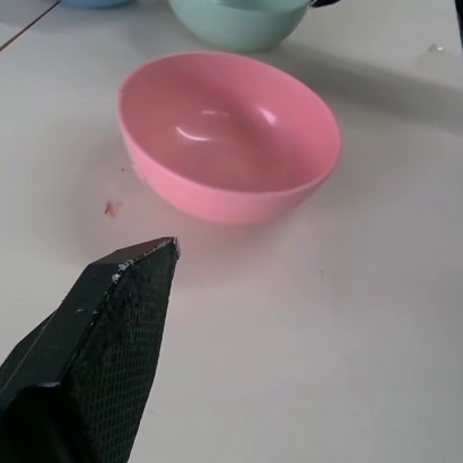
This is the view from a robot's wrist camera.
Input: Estimate the pink bowl at pixel (227, 134)'s real width, not how big it looks in the image.
Output: 12.2 cm.
Input: How far away from the viewer does the pink bowl at pixel (227, 134) sit?
Output: 30.5 cm.
